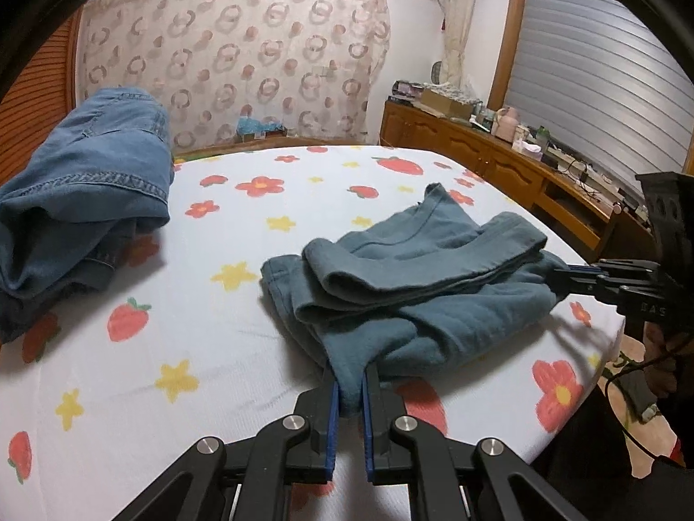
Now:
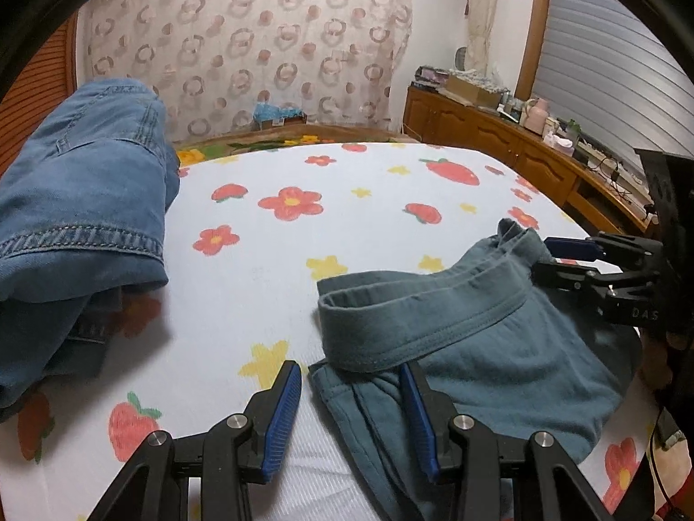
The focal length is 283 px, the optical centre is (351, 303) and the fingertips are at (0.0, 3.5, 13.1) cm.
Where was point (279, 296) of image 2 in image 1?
[246, 239]
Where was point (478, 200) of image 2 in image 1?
[417, 184]
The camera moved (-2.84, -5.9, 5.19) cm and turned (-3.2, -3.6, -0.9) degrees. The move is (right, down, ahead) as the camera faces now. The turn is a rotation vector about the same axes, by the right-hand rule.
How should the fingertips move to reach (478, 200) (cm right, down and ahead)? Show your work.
Match in image 1: (417, 184)
Lens distortion: too large to triangulate
Estimated depth ≈ 27.4 cm
Right of the camera ≈ 14.1 cm
Down from the camera ≈ -11.4 cm
From the fingertips = (right, down, depth) - fingertips = (14.1, -11.4, 27.4) - (0.0, 3.5, 13.1) = (14.1, -14.9, 14.3) cm
Would closing now pinch that exact spot? no
